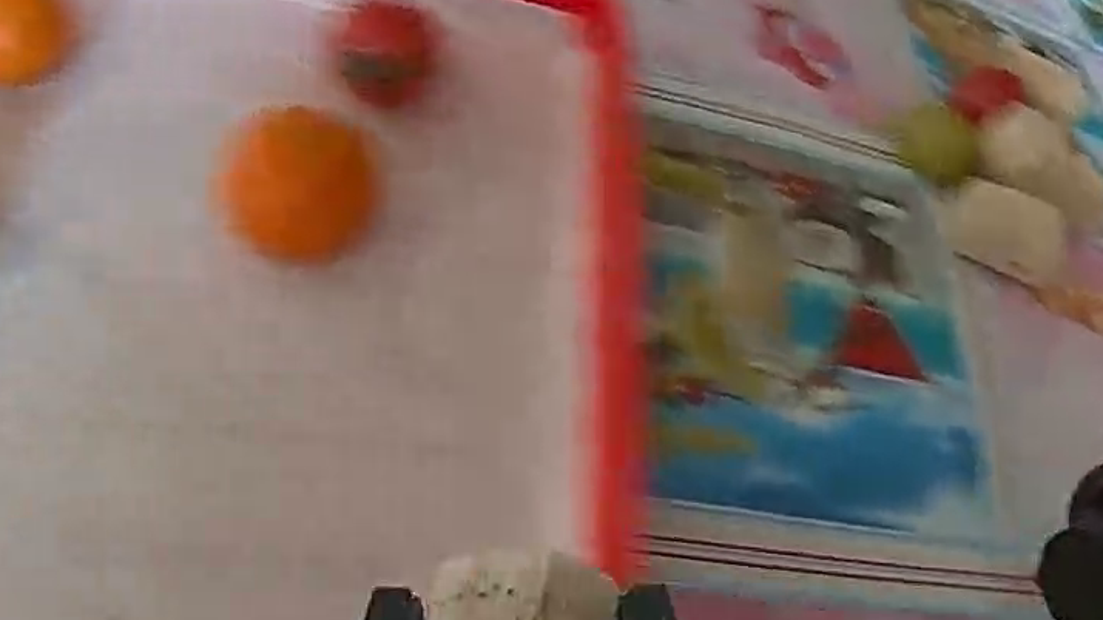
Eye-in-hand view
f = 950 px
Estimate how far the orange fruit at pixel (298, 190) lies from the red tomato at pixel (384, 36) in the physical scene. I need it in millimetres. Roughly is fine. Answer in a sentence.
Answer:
Going straight from the red tomato at pixel (384, 36) to the orange fruit at pixel (298, 190) covers 57 millimetres.
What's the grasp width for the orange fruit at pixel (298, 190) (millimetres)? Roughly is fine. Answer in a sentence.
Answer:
To grasp the orange fruit at pixel (298, 190), the gripper must open about 35 millimetres.
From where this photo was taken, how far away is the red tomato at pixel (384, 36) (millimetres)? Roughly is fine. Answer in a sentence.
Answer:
Measured from the camera, the red tomato at pixel (384, 36) is 227 millimetres away.
